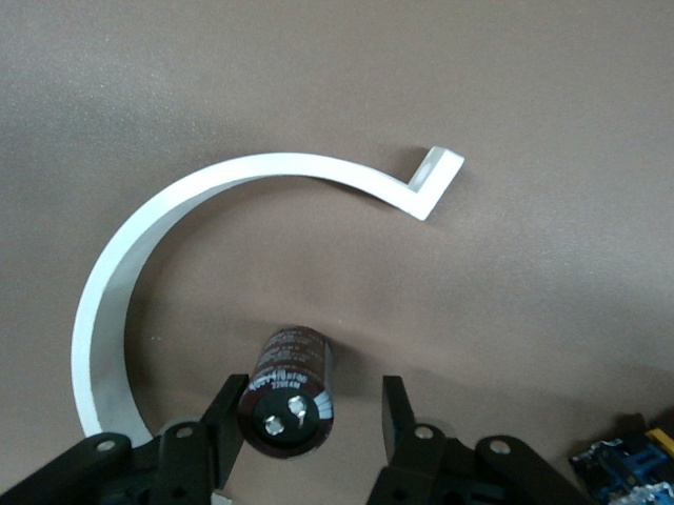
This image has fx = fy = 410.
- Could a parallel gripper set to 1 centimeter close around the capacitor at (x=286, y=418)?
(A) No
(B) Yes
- A
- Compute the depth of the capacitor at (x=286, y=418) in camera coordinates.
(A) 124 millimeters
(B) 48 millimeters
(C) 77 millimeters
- A
